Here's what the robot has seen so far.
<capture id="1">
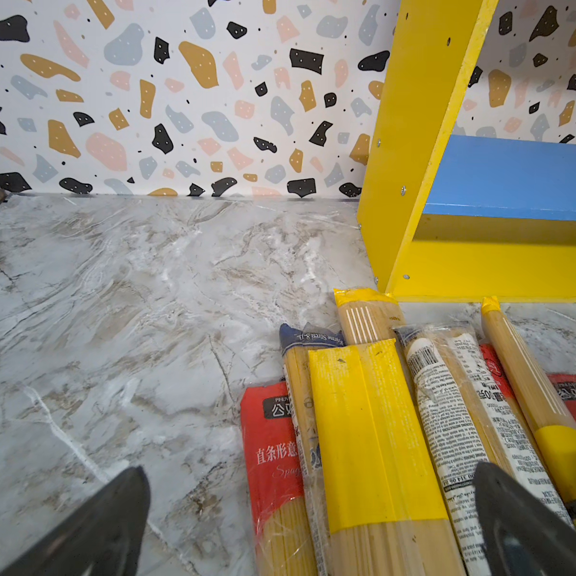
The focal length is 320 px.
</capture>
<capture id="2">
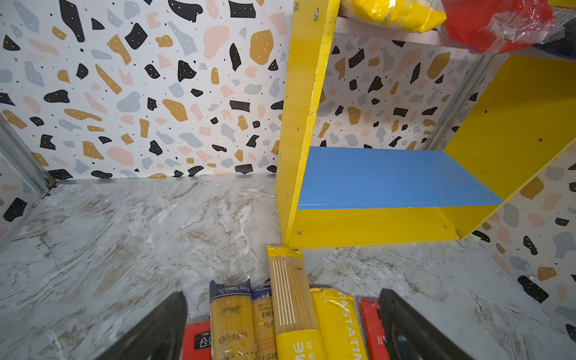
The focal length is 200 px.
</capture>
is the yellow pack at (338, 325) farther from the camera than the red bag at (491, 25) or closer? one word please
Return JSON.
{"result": "farther"}
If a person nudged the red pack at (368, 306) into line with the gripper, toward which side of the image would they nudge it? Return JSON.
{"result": "left"}
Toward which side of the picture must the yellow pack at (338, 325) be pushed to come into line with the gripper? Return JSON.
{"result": "left"}
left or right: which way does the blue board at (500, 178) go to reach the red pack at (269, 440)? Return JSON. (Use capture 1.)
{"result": "left"}
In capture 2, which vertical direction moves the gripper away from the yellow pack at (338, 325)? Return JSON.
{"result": "up"}
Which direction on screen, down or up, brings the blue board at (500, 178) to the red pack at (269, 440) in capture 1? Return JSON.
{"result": "down"}
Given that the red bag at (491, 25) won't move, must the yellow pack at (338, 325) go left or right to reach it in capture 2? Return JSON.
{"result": "right"}
